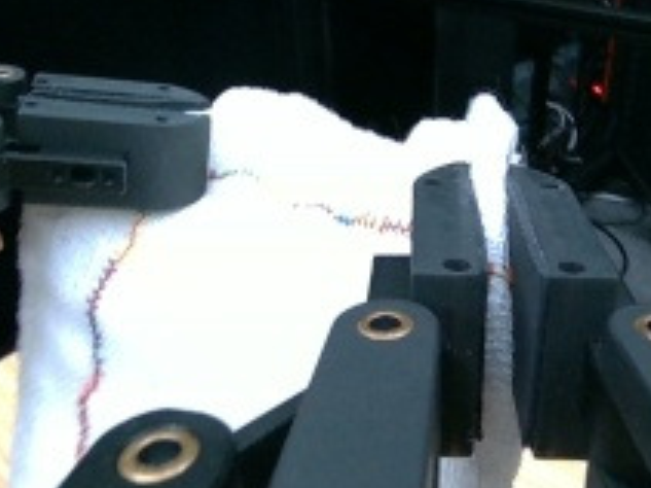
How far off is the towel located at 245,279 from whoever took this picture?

0.161 m.

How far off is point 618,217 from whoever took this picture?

1.793 m.

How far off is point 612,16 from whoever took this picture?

0.916 m.

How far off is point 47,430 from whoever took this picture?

0.185 m.

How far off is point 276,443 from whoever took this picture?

0.067 m.

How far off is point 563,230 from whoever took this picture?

0.086 m.

